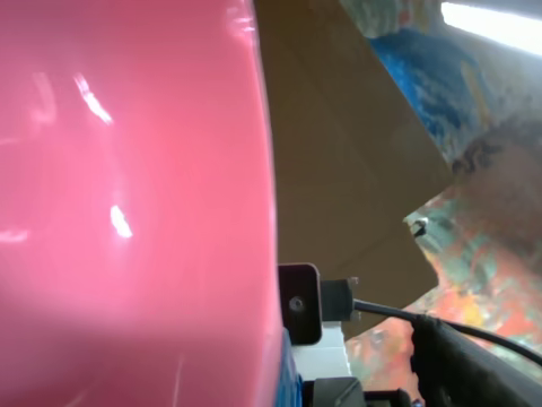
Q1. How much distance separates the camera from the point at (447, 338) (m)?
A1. Around 0.085 m.

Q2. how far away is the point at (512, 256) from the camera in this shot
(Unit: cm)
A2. It's 233.1 cm away.

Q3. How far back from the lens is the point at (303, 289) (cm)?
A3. Maybe 19.2 cm.

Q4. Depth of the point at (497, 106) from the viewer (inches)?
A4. Looks like 90.8 in.

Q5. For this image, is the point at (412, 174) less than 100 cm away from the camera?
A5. Yes

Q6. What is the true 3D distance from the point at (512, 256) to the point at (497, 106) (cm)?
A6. Roughly 97.3 cm.

